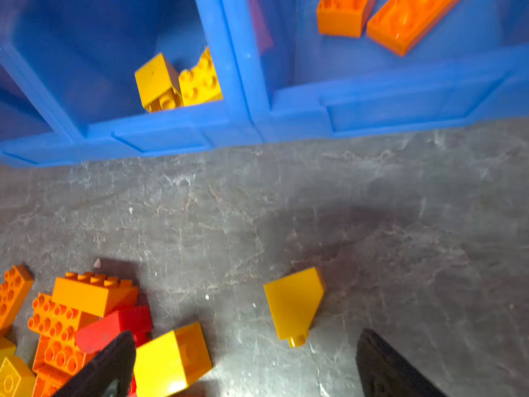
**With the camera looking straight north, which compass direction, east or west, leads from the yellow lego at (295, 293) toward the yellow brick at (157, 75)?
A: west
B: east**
A: west

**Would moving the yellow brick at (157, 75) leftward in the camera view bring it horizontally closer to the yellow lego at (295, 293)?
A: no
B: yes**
A: no

